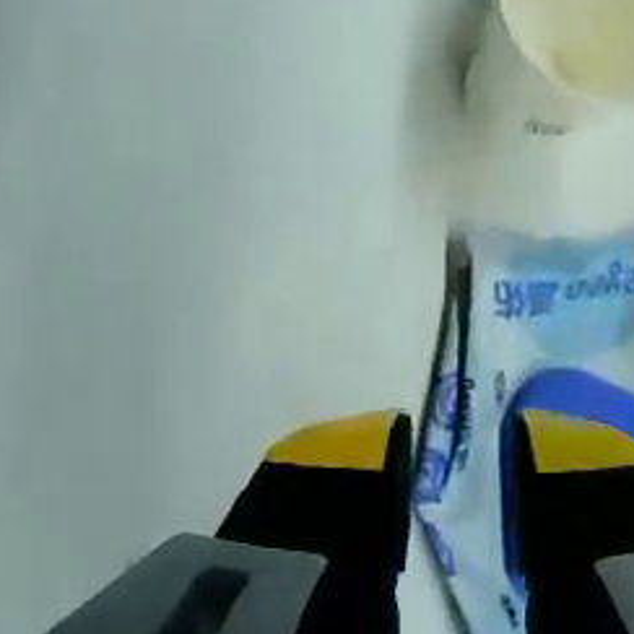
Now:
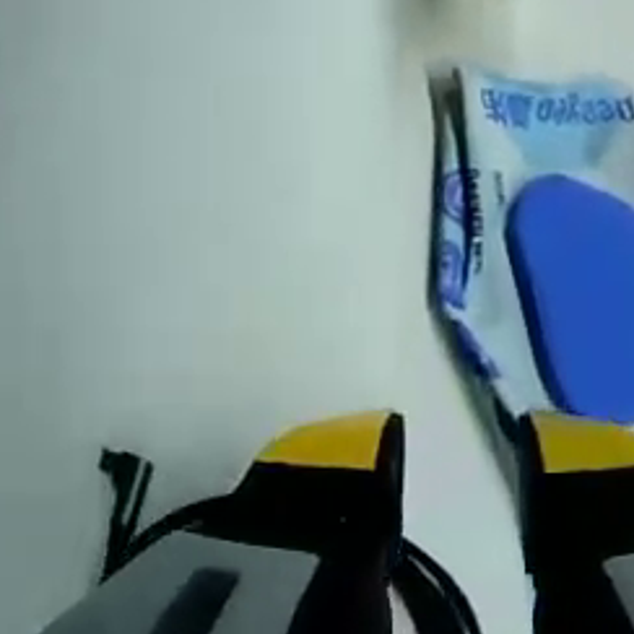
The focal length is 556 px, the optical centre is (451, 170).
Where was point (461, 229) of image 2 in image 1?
[448, 436]
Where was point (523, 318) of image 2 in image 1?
[499, 509]
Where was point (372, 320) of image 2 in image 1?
hidden
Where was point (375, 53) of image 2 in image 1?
[391, 201]
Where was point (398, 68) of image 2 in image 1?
[416, 221]
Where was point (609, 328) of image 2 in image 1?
hidden
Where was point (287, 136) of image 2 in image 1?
[282, 314]
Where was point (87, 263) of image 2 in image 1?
[104, 427]
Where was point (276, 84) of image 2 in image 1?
[275, 249]
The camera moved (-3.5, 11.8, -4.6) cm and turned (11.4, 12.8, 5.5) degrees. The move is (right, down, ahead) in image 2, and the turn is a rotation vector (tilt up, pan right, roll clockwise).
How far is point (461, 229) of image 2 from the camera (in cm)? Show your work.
In image 1: (448, 436)
Lens distortion: too large to triangulate
Depth ~ 21.6 cm
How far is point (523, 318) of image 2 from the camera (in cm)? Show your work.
In image 1: (499, 509)
Lens distortion: too large to triangulate
Depth ~ 21.2 cm
